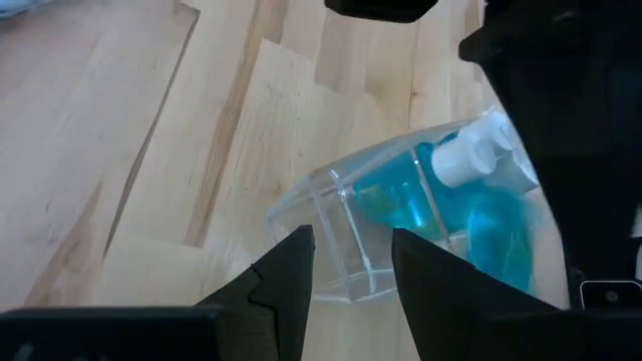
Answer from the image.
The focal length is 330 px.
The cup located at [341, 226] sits 10.9 cm from the gripper's fingertips.
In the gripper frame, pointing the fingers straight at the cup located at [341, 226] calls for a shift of 0.1 cm to the right and 4.6 cm down.
